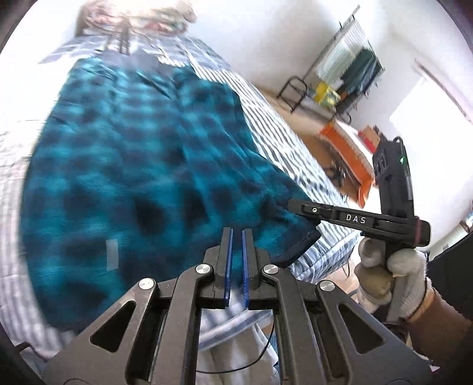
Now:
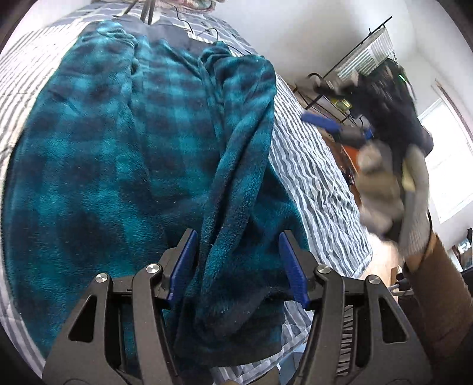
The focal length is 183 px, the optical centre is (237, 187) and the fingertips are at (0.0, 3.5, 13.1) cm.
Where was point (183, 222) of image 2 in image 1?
[147, 195]
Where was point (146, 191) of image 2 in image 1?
[120, 174]
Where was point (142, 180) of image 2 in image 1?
[117, 168]
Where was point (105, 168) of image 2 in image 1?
[92, 161]
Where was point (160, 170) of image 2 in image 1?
[131, 163]
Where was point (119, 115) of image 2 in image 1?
[102, 129]
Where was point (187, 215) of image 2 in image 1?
[151, 191]
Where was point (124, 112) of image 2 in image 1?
[106, 127]
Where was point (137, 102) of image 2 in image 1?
[115, 120]
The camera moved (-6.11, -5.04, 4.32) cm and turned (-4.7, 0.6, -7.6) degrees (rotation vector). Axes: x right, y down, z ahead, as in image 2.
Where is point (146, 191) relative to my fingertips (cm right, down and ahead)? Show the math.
Same point in image 1: (120, 174)
Lens distortion: too large to triangulate
Depth ≈ 12.1 cm
Right of the camera ≈ -6.5 cm
Down from the camera ≈ 0.3 cm
Offset = (right, down, depth) - fingertips = (-6.5, 0.3, 12.1) - (0.0, 3.5, 13.1) = (-6.5, -3.2, -1.0) cm
Between the fingers? no
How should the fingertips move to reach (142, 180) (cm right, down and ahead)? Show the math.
Same point in image 1: (117, 168)
Lens distortion: too large to triangulate
Depth ≈ 12.1 cm
Right of the camera ≈ -7.0 cm
Down from the camera ≈ -0.5 cm
Offset = (right, down, depth) - fingertips = (-7.0, -0.5, 12.1) - (0.0, 3.5, 13.1) = (-7.0, -4.0, -1.0) cm
Between the fingers? no
